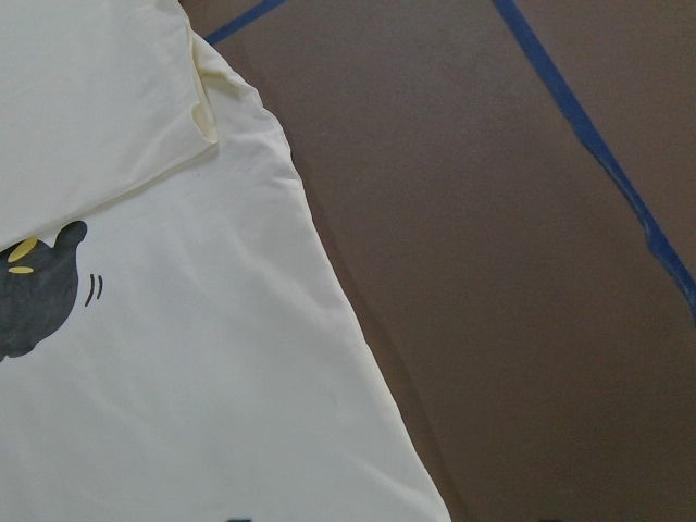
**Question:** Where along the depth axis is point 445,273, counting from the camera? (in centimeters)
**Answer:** 27 centimeters.

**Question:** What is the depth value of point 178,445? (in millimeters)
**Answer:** Depth: 289 millimeters.

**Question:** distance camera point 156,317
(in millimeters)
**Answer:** It's about 313 millimeters away.

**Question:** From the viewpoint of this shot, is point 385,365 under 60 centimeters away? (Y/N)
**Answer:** Y

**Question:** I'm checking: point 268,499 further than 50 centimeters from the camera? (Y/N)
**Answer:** N

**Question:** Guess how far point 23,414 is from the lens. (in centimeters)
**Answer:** It's 33 centimeters away.

